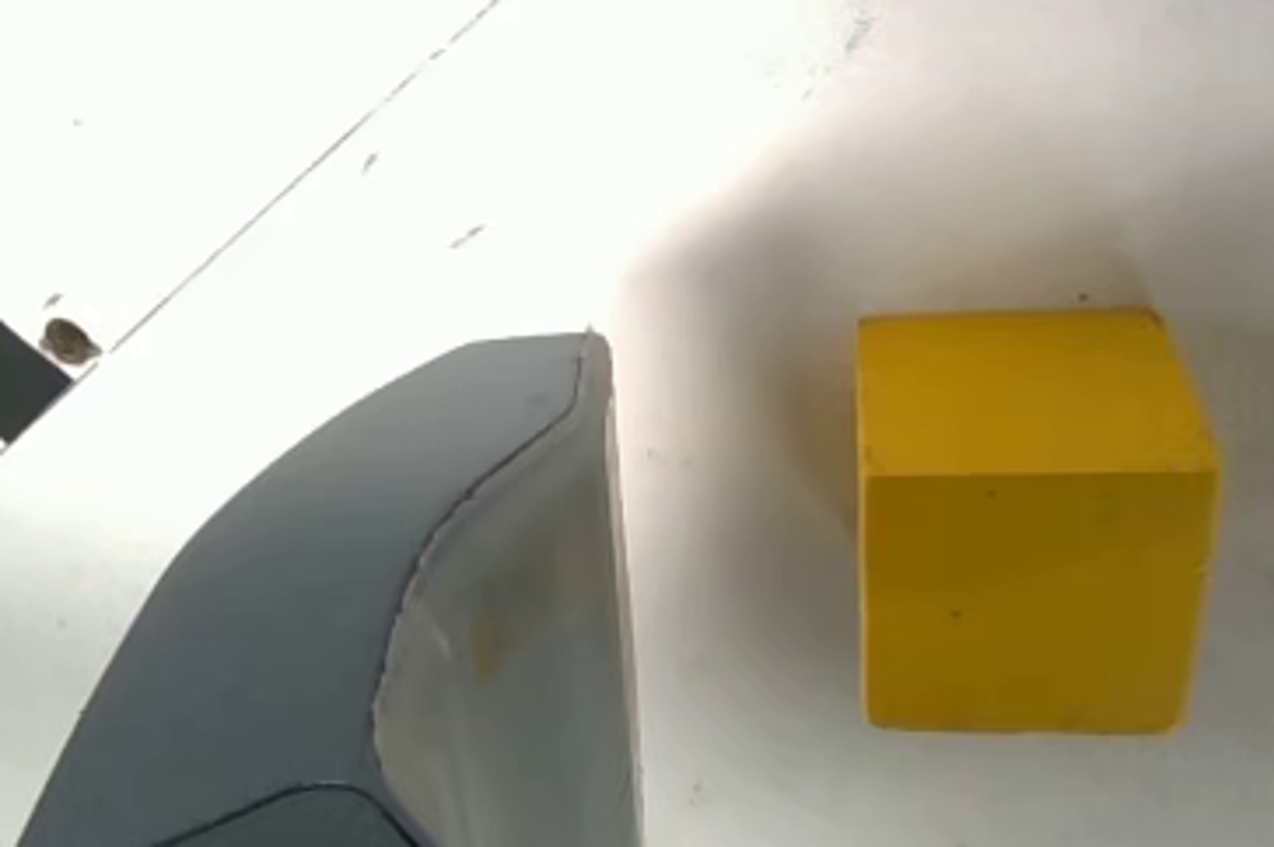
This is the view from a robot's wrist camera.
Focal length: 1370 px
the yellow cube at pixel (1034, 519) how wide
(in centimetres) 4.0 cm
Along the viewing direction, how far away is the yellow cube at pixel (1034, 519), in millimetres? 157 mm
